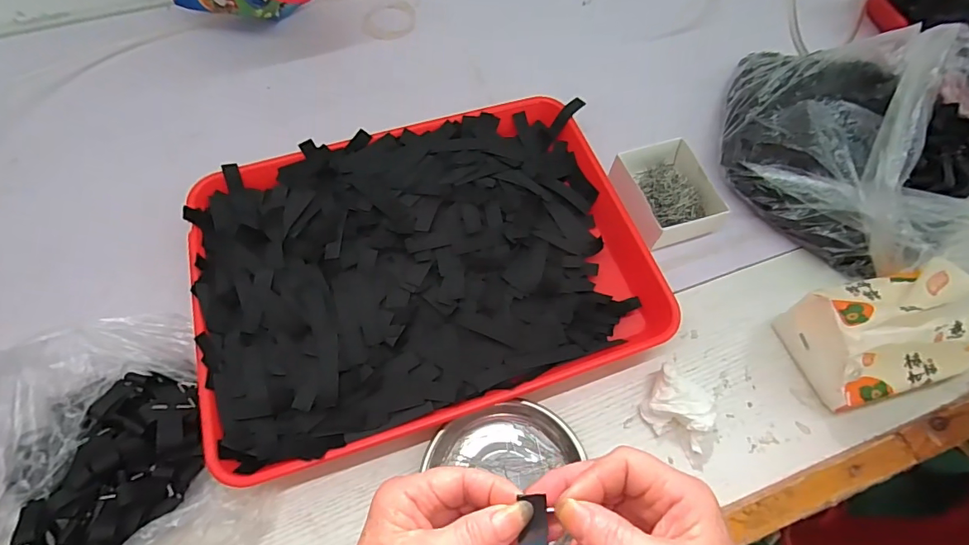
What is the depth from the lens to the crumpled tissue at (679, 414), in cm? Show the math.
Edges: (648, 388), (713, 446)
Real size parallel to the image plane: about 7.4 cm
Apparent size = sqrt((713 - 648)^2 + (446 - 388)^2) = 87 px
Focal length: about 460 px
Distance = focal length * real size / apparent size = 460 * 7.4 / 87 = 39.1 cm
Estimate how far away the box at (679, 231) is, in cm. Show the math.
Edges: (643, 146), (695, 238)
Real size parallel to the image plane: about 11.0 cm
Apparent size = sqrt((695 - 643)^2 + (238 - 146)^2) = 106 px
Distance = focal length * real size / apparent size = 460 * 11.0 / 106 = 47.7 cm
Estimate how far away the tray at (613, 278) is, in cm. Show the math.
Edges: (201, 445), (670, 287)
Real size parallel to the image plane: about 47.2 cm
Apparent size = sqrt((670 - 201)^2 + (445 - 287)^2) = 495 px
Distance = focal length * real size / apparent size = 460 * 47.2 / 495 = 43.9 cm
